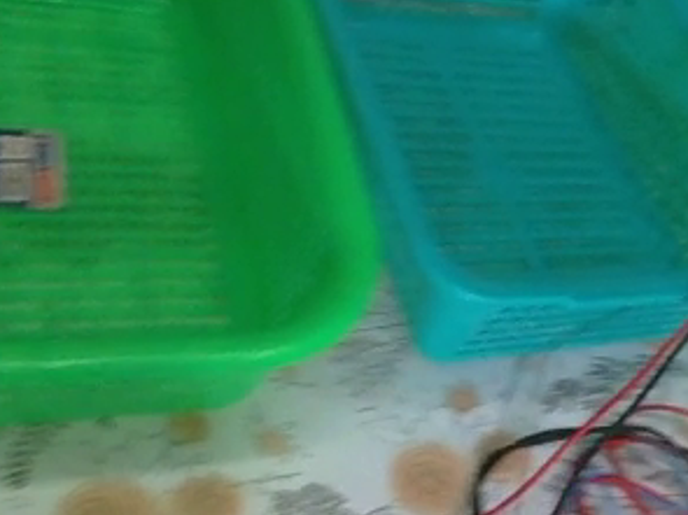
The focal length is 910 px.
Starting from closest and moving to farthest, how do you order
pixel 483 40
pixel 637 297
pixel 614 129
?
1. pixel 637 297
2. pixel 614 129
3. pixel 483 40

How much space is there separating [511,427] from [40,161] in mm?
279

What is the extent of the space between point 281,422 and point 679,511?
0.697ft

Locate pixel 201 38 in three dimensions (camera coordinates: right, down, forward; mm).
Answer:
(-83, -131, 592)

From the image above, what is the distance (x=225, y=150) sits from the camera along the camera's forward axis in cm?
53.4

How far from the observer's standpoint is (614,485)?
452 millimetres

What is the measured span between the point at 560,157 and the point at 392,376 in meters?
0.228

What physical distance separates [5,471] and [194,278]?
13.2 centimetres

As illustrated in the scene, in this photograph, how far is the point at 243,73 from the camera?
528mm

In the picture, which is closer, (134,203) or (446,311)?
(446,311)

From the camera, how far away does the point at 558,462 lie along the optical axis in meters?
0.455

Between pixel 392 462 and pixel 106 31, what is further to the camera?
pixel 106 31

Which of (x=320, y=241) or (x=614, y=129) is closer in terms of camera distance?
(x=320, y=241)

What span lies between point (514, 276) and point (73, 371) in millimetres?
282

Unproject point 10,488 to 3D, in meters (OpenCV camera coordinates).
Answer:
(-0.137, 0.096, 0.393)

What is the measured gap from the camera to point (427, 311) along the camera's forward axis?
43.4cm

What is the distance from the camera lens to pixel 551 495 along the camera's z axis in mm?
441

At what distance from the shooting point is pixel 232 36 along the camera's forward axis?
55.5 cm

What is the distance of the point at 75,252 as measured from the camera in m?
0.476

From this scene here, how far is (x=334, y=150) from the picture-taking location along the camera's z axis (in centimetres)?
42.3

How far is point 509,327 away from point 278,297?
11.2 centimetres

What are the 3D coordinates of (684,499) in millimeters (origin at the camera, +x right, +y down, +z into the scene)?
(181, 129, 455)

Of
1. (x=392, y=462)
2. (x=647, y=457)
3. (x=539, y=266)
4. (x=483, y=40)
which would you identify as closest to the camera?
(x=392, y=462)
